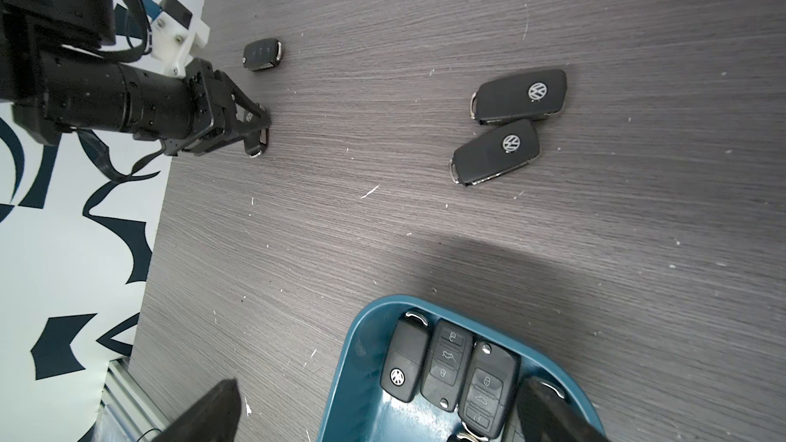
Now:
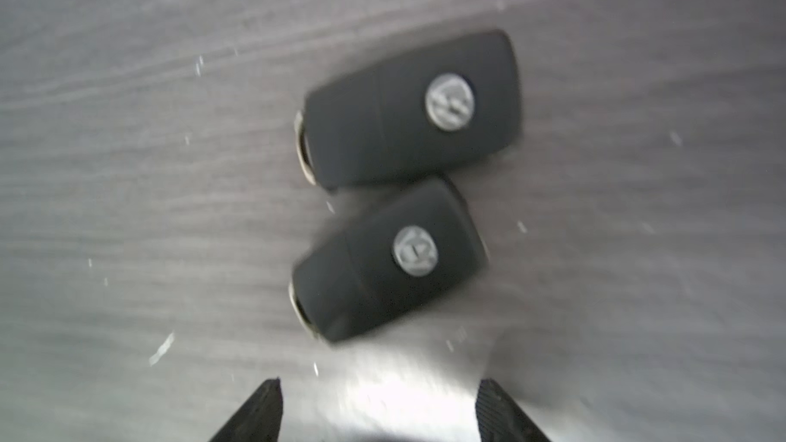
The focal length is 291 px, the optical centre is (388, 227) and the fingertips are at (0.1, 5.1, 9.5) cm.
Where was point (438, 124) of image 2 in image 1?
[531, 97]
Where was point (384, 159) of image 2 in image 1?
[507, 109]
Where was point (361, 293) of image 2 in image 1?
[484, 158]
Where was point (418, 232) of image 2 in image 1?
[514, 137]
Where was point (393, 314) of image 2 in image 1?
[496, 167]
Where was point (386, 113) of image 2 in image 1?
[511, 93]
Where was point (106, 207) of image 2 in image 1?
[365, 125]
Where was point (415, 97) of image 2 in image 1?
[524, 88]
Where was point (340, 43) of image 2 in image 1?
[497, 70]
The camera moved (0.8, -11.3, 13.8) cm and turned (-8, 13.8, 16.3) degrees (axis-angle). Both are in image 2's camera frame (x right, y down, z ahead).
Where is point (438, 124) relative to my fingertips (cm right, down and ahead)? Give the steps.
Match in image 1: (531, 97)
Lens distortion: small, but non-square pixels can throw off triangulation
Depth ≈ 7.9 cm
Right of the camera ≈ 1.4 cm
Down from the camera ≈ -2.6 cm
From the fingertips = (right, down, depth) - fingertips = (1.4, -2.6, 7.9) - (0.1, 5.1, 9.5) = (1.3, -7.7, -1.6) cm
Is that point where the fingertips would close? no
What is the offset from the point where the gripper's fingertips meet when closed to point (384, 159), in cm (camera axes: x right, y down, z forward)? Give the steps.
Match in image 1: (507, 109)
Lens distortion: small, but non-square pixels can throw off triangulation
Depth ≈ 8.4 cm
Right of the camera ≈ -0.1 cm
Down from the camera ≈ -1.8 cm
From the fingertips = (right, down, depth) - fingertips = (-0.1, -1.8, 8.4) - (0.1, 5.1, 9.5) = (-0.2, -6.9, -1.1) cm
Is that point where the fingertips would close? no
